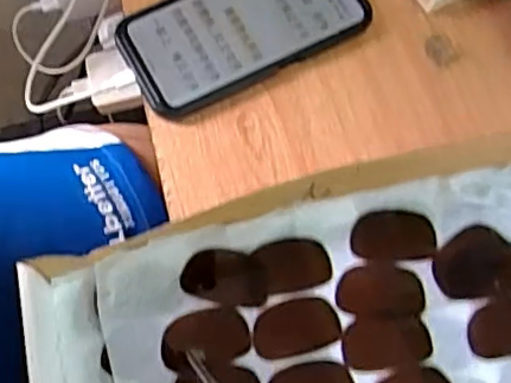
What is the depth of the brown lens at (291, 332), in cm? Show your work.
Endpoints: (252, 341), (339, 319)
Physical size ≈ 5.0 cm
Size in the image = √((339 − 252)² + (341 − 319)²) = 90 px
Focal length ≈ 700 px
Distance from the camera = focal length × physical size ÷ size in the image = 700 × 5.0 ÷ 90 = 38.9 cm
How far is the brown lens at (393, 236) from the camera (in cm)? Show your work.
Endpoints: (350, 235), (436, 236)
Physical size ≈ 5.1 cm
Size in the image = √((436 − 350)² + (236 − 235)²) = 86 px
Distance from the camera = focal length × physical size ÷ size in the image = 700 × 5.1 ÷ 86 = 41.5 cm
